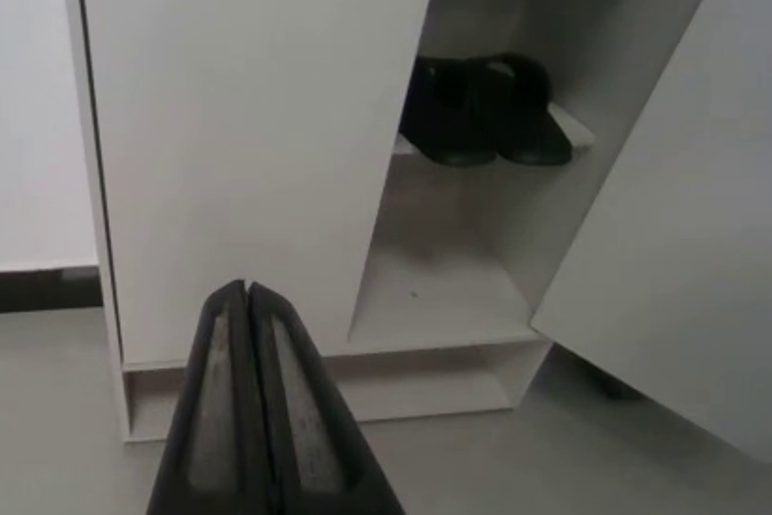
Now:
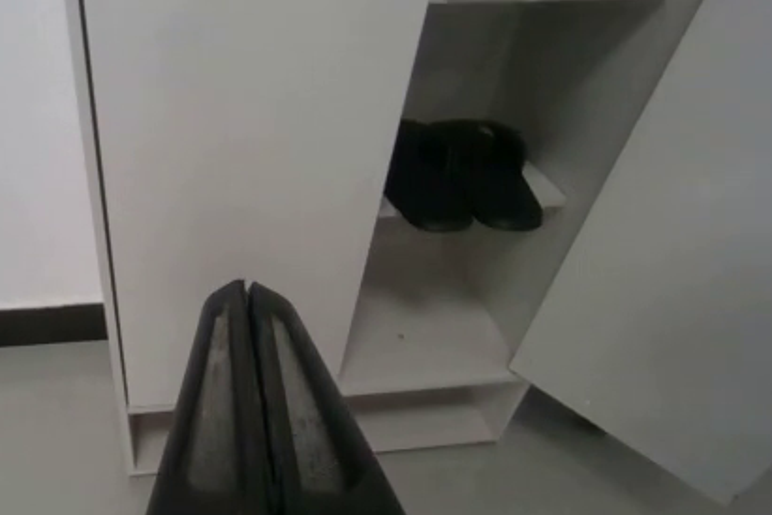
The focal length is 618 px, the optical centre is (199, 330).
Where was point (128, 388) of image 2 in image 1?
[124, 340]
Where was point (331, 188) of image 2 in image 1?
[345, 109]
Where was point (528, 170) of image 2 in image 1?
[554, 108]
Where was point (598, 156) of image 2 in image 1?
[631, 86]
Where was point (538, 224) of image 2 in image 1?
[567, 160]
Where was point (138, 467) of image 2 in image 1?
[134, 433]
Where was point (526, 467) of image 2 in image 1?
[546, 434]
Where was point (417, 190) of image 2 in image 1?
[435, 128]
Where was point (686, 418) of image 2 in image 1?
[727, 369]
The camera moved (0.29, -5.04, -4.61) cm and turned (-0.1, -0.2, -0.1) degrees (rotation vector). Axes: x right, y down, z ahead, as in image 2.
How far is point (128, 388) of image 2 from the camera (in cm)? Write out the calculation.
In image 1: (124, 340)
Lens distortion: small
Without the rotation = (124, 340) rotated by (0.1, 0.2, 0.1) degrees = (126, 339)
Shift in y = 339 - 388 = -49 px
Pixels from centre = 339 - 330 = 9 px
Depth = (focal length * move down - pixels from centre * move ahead) / shift = (618 * (-5.04) - 9 * (-4.61)) / (-49) = (-3114.72 - (-41.49)) / (-49) = -3073.23 / (-49) = 62.7 cm
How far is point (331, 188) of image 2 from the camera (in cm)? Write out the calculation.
In image 1: (345, 109)
Lens distortion: small
Without the rotation = (345, 109) rotated by (0.1, 0.2, 0.1) degrees = (348, 108)
Shift in y = 108 - 188 = -80 px
Pixels from centre = 108 - 330 = -222 px
Depth = (focal length * move down - pixels from centre * move ahead) / shift = (618 * (-5.04) - (-222) * (-4.61)) / (-80) = (-3114.72 - 1023.42) / (-80) = -4138.14 / (-80) = 51.7 cm
